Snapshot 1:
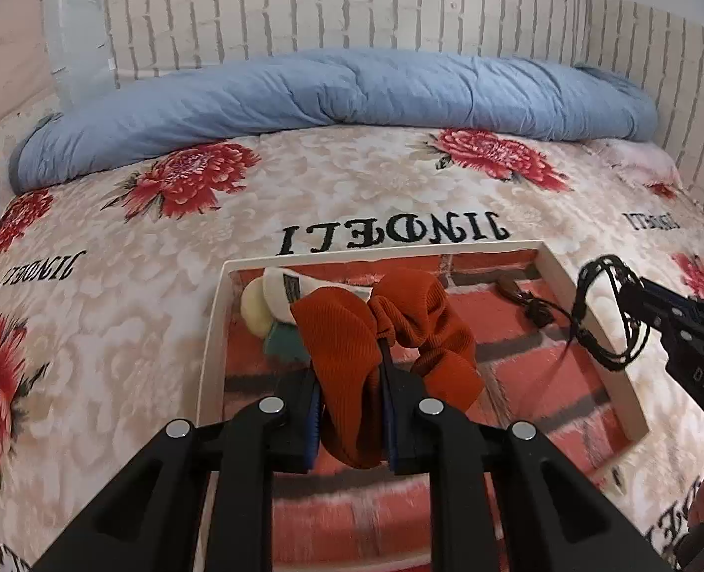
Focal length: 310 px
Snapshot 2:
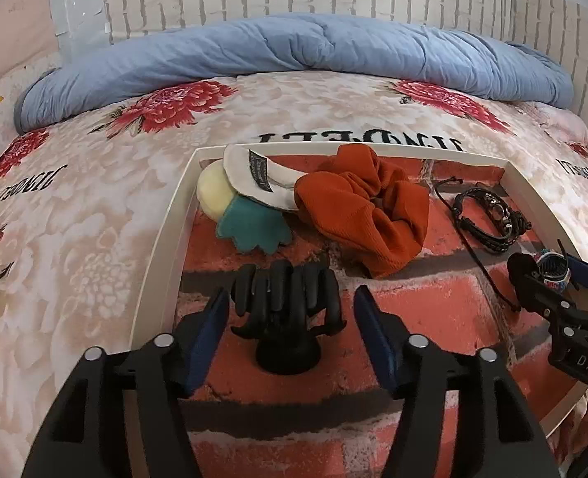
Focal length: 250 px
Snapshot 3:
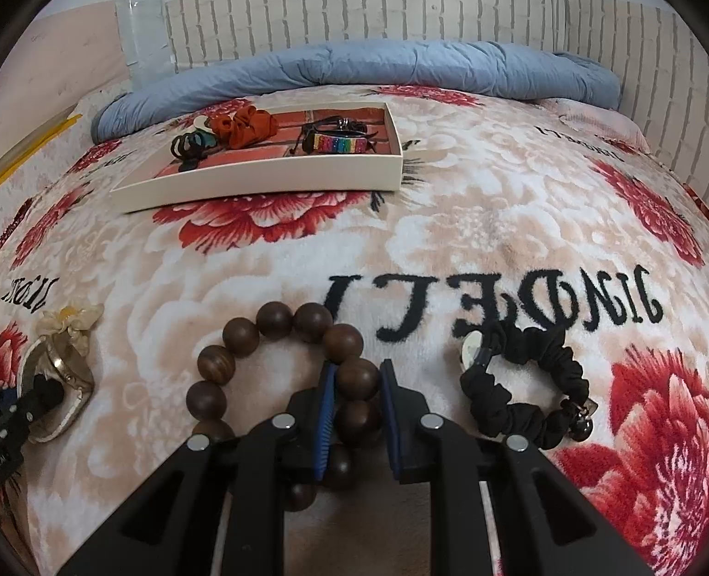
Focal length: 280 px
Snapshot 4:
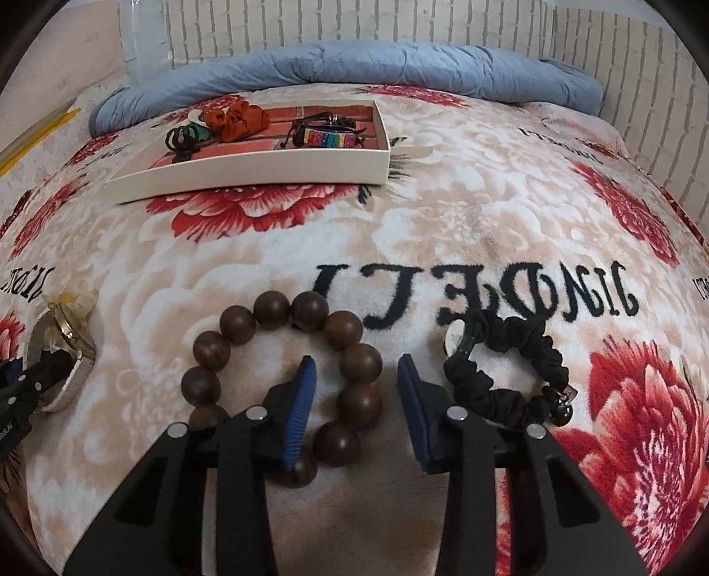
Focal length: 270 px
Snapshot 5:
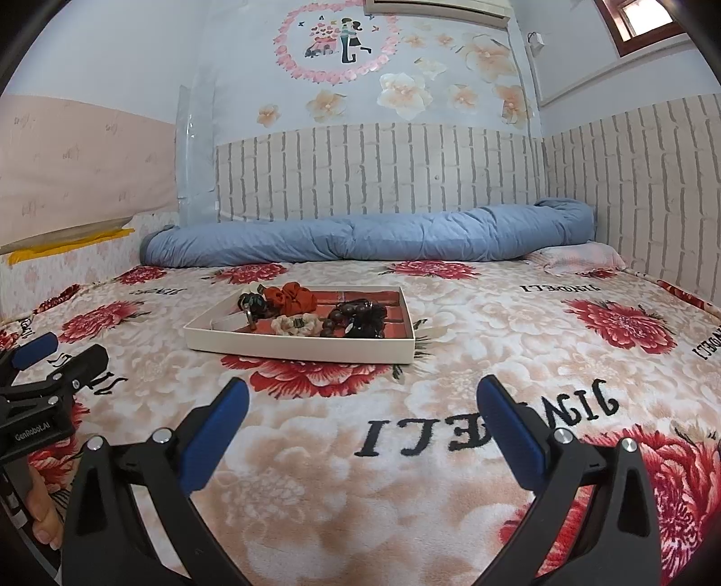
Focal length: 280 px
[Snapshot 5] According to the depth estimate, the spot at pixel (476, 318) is 44.4 cm from the camera.
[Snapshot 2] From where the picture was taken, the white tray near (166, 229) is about 13.3 cm away.
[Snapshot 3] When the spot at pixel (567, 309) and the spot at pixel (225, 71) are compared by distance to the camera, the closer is the spot at pixel (567, 309).
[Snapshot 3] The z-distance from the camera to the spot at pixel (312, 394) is 9.3 cm.
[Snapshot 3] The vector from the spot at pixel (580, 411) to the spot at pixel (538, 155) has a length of 36.4 cm.
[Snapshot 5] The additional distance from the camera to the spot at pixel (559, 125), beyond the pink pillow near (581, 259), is 19.9 cm.
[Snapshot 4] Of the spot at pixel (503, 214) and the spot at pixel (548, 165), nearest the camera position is the spot at pixel (503, 214).
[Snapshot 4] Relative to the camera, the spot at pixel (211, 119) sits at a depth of 27.7 cm.
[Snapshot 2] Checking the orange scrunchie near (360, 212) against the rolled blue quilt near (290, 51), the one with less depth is the orange scrunchie.
